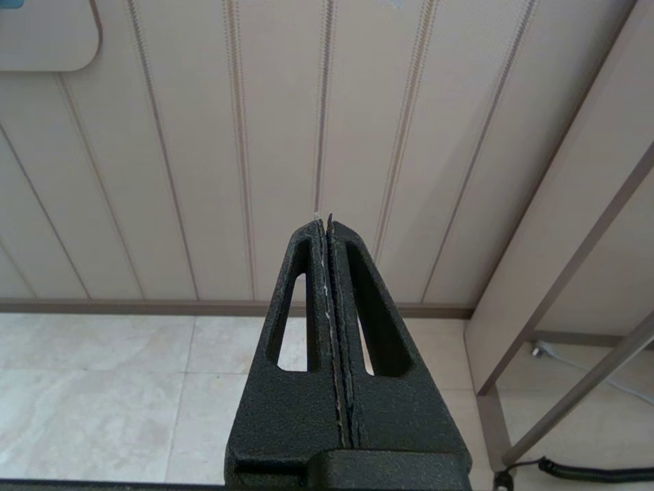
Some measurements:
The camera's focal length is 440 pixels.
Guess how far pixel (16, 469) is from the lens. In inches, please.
About 30.0 in.
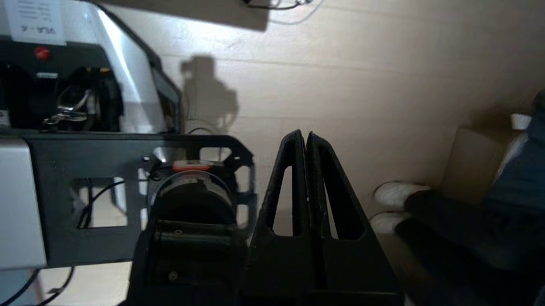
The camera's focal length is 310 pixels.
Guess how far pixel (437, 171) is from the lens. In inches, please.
About 56.8 in.
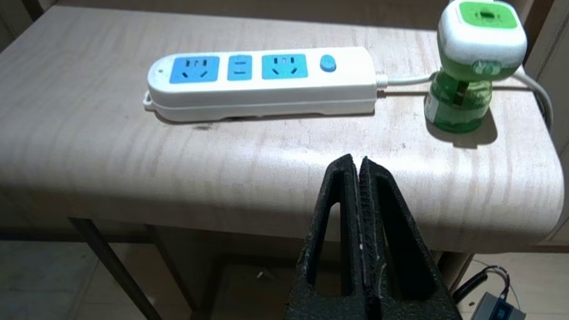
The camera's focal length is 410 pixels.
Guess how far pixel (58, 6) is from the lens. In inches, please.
About 17.9 in.
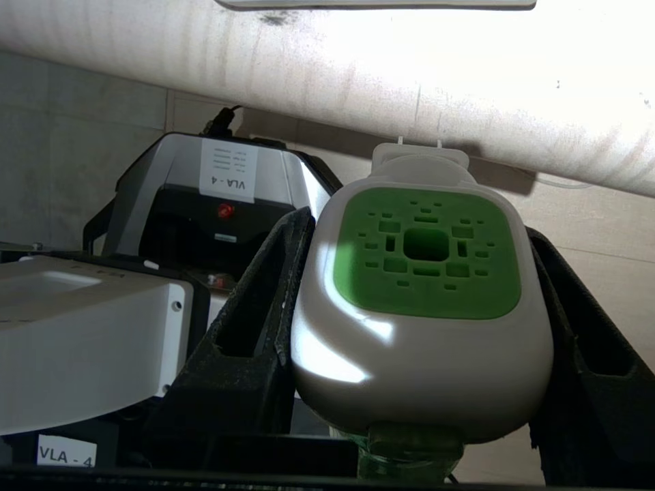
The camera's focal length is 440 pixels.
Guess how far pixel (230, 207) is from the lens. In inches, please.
About 37.2 in.
